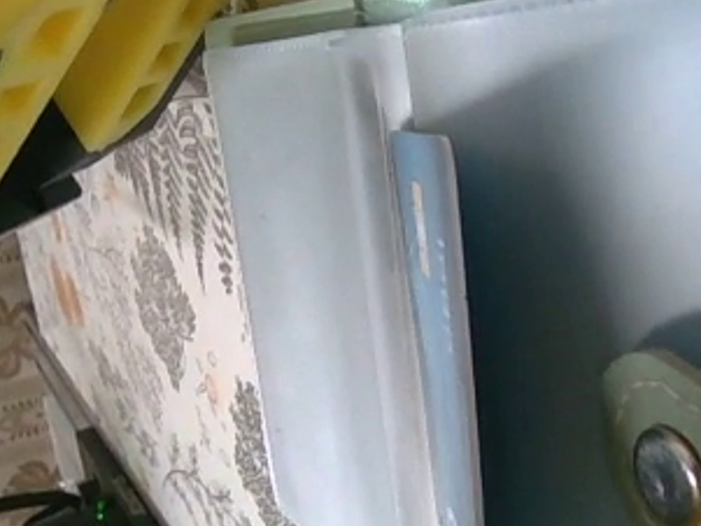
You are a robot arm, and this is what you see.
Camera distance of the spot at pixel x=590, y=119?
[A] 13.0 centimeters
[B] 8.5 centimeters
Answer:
B
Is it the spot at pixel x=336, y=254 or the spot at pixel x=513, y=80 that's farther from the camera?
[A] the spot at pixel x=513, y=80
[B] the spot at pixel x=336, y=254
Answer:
B
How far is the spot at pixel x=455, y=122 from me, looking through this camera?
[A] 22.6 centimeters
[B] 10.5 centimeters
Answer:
B
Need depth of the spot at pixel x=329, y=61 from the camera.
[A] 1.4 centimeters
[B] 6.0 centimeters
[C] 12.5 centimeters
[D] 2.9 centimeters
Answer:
C
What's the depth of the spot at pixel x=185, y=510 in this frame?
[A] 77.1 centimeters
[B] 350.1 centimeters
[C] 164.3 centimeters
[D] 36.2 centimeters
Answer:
D
